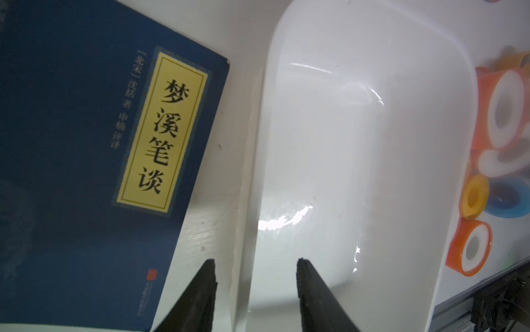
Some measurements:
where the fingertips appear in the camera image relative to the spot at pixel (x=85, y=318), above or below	Above
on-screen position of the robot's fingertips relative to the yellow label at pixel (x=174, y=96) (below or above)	Below
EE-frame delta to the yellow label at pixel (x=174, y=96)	Left by 57 millimeters, then up by 70 millimeters, then forward by 63 millimeters
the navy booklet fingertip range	128 millimeters
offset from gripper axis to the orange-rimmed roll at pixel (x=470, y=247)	Right by 275 millimeters, then down by 114 millimeters
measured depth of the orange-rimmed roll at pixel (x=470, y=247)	244 millimeters
